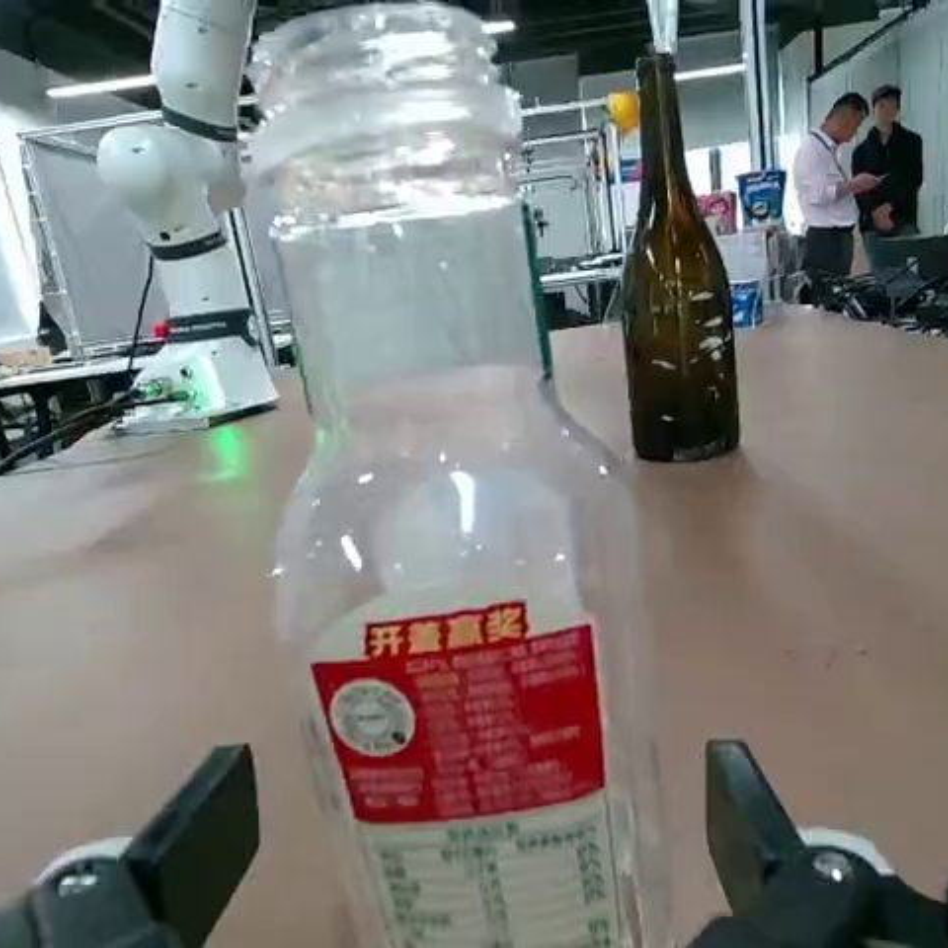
the drink @ [459, 621] distance from fingertips: 0.059m
